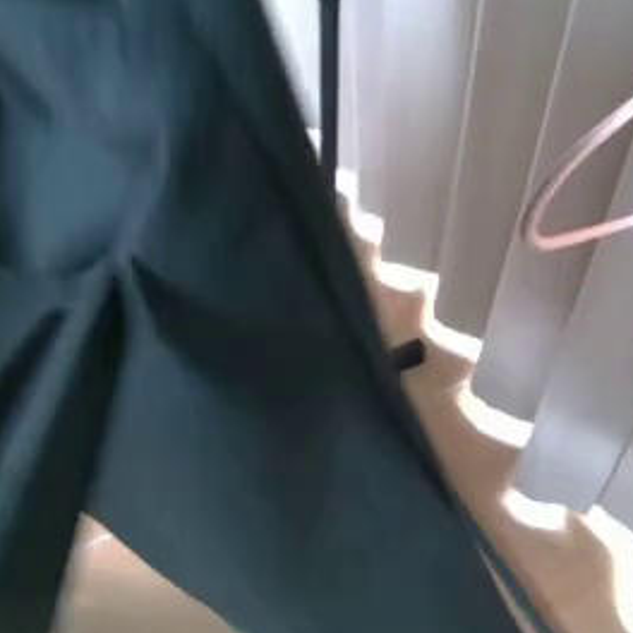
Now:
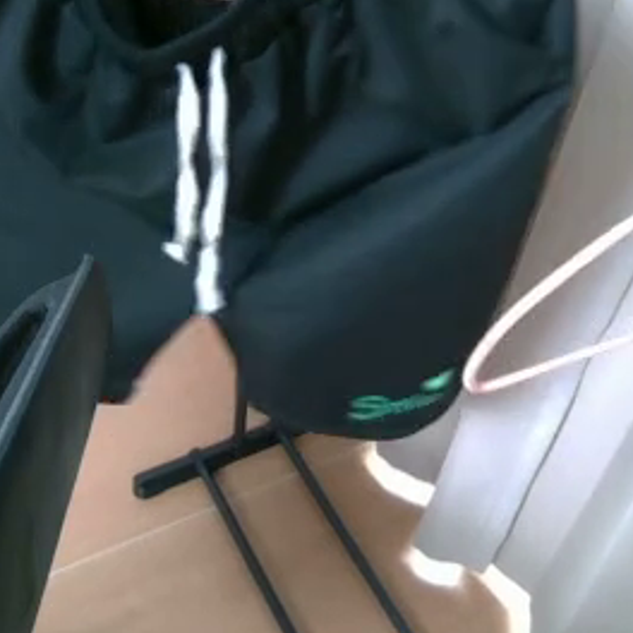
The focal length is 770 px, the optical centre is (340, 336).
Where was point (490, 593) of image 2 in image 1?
[594, 535]
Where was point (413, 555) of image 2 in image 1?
[511, 496]
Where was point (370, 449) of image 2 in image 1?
[463, 388]
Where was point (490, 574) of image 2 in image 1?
[594, 515]
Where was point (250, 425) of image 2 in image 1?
hidden
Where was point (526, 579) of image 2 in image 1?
out of view
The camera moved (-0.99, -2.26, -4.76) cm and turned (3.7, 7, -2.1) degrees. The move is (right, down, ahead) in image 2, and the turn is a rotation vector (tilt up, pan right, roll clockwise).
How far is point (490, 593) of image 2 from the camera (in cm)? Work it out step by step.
Same point in image 1: (594, 535)
Lens distortion: small
Corrected for the turn = (594, 535) rotated by (-3.7, -7, 2.1) degrees = (489, 589)
Parallax in y = 589 - 593 = -4 px, too small to triangulate
Estimated depth: about 136.7 cm
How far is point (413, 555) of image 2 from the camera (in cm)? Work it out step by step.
Same point in image 1: (511, 496)
Lens distortion: small
Corrected for the turn = (511, 496) rotated by (-3.7, -7, 2.1) degrees = (409, 550)
Parallax in y = 550 - 555 = -5 px, too small to triangulate
Estimated depth: about 140.2 cm
